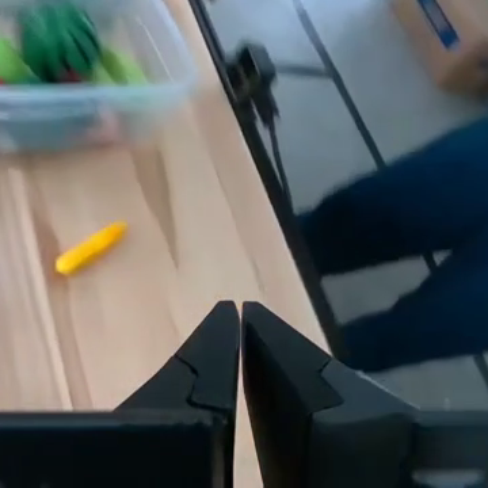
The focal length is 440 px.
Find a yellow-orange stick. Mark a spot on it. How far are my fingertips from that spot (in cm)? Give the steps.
Where the fingertips would meet: at (247, 324), depth ≈ 11.0 cm
Yellow-orange stick: at (105, 237), depth ≈ 33.4 cm
Forward = object depth − fingertip depth = 33.4 − 11.0 = 22.4 cm
Right of the fingertips ≈ -8.7 cm
Down from the fingertips ≈ -2.7 cm
Distance = √(forward² + right² + down²) = √(22.4² + (-8.7)² + (-2.7)²) = 24.2 cm
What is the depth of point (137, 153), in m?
0.40
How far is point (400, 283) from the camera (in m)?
1.78
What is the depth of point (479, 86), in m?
2.67
